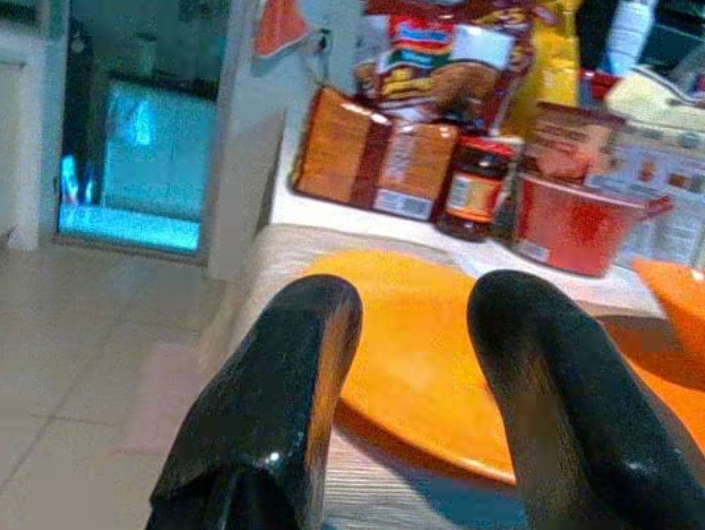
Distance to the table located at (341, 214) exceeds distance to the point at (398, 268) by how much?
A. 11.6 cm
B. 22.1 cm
B.
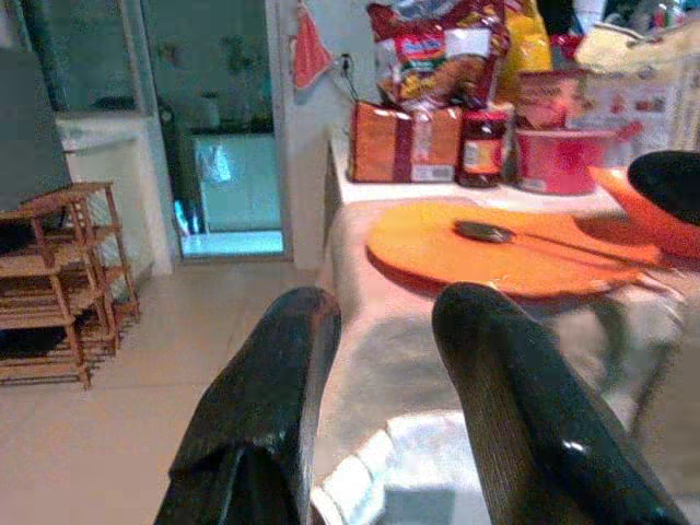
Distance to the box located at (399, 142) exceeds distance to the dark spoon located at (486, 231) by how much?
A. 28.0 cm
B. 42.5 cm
A.
